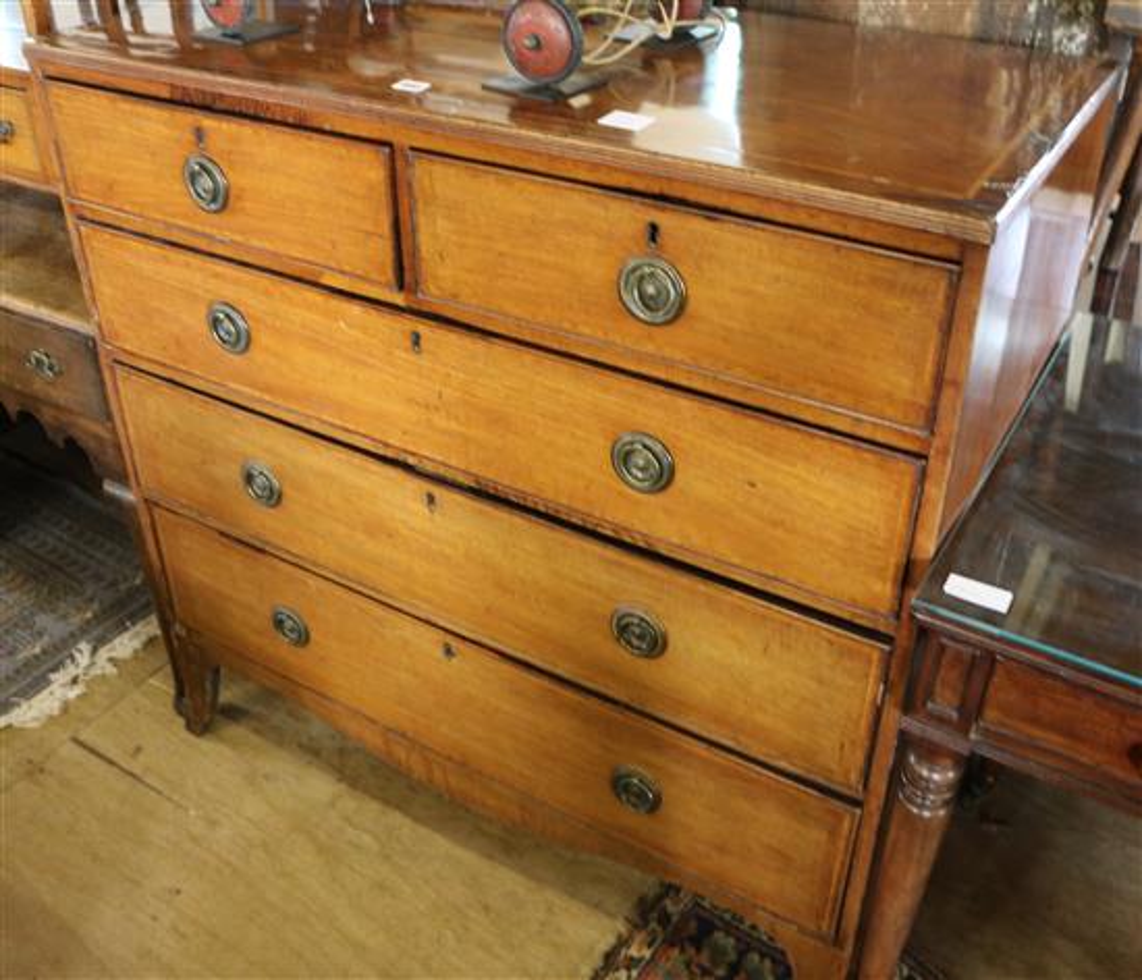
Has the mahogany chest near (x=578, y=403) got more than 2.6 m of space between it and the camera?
No
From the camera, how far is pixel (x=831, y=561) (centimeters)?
Roughly 175.7 cm from the viewpoint.
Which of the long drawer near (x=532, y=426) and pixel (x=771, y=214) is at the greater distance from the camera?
The long drawer near (x=532, y=426) is farther.
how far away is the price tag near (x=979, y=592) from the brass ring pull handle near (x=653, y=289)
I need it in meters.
Roughly 0.408 m in a straight line.
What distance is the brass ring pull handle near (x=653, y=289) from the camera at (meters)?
Maybe 1.716 m.
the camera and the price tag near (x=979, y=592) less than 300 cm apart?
Yes
